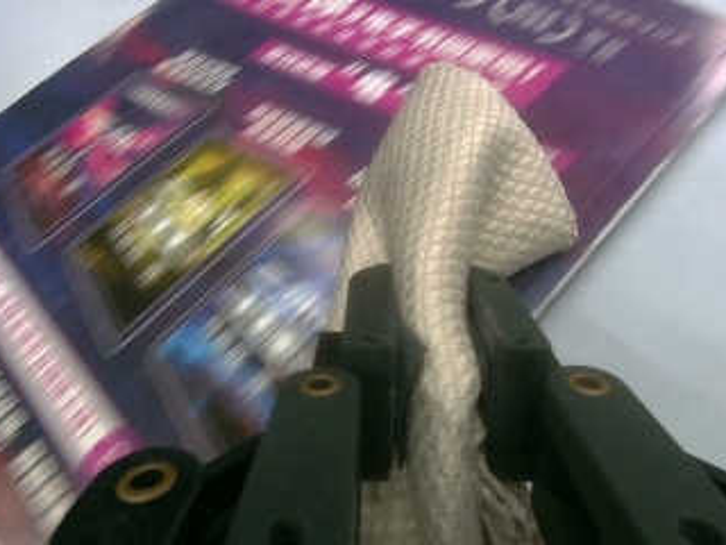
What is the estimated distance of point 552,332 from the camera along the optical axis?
117mm

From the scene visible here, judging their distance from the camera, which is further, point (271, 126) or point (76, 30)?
point (76, 30)

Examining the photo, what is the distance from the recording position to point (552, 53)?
150 mm

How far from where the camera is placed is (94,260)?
0.467 feet

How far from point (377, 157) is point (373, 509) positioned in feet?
0.224

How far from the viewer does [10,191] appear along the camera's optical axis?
162 mm

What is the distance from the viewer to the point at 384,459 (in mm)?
72

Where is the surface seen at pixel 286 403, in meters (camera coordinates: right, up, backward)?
(-0.010, -0.016, -0.063)

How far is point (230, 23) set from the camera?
0.604 ft

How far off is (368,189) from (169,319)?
6.3 centimetres

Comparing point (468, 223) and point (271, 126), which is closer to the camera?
point (468, 223)

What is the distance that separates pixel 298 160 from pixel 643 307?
10.1 centimetres

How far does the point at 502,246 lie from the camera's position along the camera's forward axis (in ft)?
0.315

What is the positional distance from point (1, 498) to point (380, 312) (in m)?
0.102

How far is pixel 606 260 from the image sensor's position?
123 mm

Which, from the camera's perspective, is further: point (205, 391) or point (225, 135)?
point (225, 135)

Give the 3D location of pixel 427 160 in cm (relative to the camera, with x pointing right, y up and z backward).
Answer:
(1.2, 2.1, -9.2)
